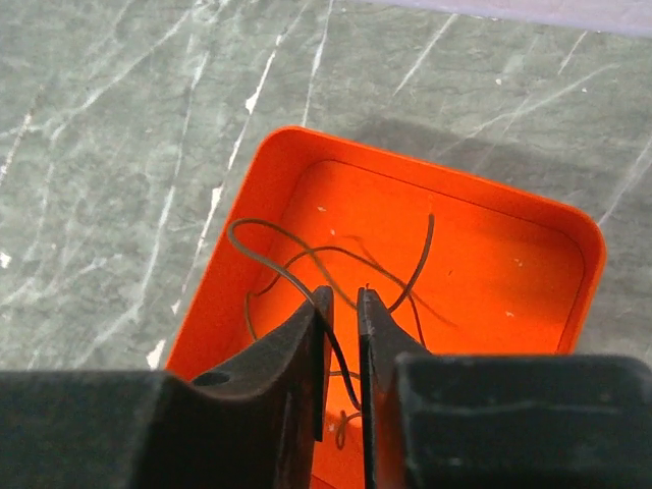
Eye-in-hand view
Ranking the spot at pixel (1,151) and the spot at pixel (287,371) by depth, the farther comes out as the spot at pixel (1,151).
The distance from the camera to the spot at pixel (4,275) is 38.8cm.
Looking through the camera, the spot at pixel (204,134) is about 33.9cm away.
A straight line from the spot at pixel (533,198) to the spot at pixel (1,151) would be 45.1cm long.
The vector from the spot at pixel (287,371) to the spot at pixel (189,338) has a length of 19.0cm.
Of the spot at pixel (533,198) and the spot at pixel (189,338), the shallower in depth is the spot at pixel (533,198).
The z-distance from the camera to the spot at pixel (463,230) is 25.4cm.
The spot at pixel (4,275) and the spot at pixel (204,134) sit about 21.2cm from each other.
